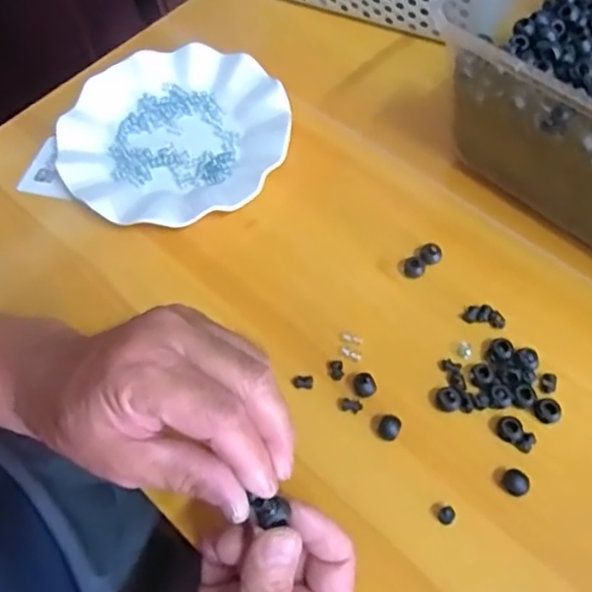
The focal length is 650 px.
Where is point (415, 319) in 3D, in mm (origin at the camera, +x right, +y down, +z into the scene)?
(83, 15, 445)

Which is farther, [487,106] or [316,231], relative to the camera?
[316,231]

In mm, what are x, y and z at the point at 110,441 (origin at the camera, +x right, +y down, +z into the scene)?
(-80, 62, 294)

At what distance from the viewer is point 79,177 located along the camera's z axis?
1.683 ft

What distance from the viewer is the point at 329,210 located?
48.9 centimetres

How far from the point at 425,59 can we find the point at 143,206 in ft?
0.92

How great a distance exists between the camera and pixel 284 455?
295mm

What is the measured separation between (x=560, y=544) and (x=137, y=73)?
47.2 centimetres

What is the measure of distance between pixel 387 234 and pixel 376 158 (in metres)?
0.07

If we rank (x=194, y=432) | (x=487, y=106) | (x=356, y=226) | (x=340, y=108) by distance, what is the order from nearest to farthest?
(x=194, y=432), (x=487, y=106), (x=356, y=226), (x=340, y=108)

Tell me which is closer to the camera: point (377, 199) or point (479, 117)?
point (479, 117)

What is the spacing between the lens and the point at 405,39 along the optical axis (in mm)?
575

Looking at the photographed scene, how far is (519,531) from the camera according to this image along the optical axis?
377mm

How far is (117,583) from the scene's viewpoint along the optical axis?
1.507ft

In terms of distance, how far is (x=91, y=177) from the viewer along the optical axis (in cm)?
51.3

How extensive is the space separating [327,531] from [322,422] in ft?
0.32

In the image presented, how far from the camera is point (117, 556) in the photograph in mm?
468

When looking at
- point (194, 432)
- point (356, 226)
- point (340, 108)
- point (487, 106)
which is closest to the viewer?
point (194, 432)

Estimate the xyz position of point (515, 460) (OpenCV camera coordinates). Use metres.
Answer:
(0.132, 0.097, 0.394)

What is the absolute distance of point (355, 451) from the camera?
40.9cm

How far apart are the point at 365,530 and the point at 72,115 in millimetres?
391

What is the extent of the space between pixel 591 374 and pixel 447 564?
0.480 feet

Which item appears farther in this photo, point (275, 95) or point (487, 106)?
point (275, 95)
